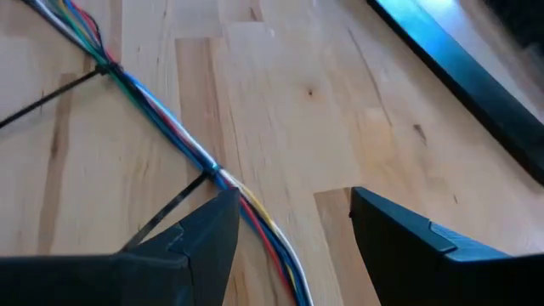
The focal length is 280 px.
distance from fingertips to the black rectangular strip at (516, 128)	25.9 cm
